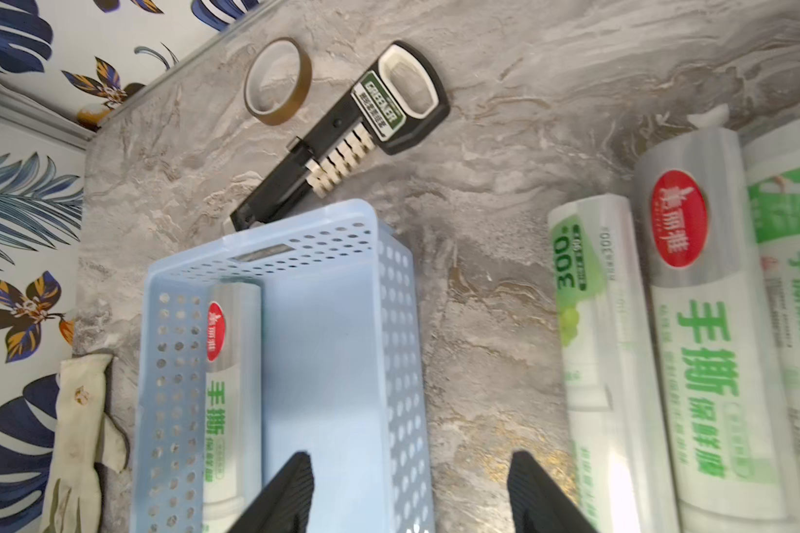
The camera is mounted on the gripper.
Question: For the light-blue basket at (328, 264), what's the left/right correction for the gripper in cm?
Answer: 9.0 cm left

Question: How deep is the light-blue basket relative to the fingertips, in the gripper's pointing direction in cm?
Answer: approximately 23.9 cm

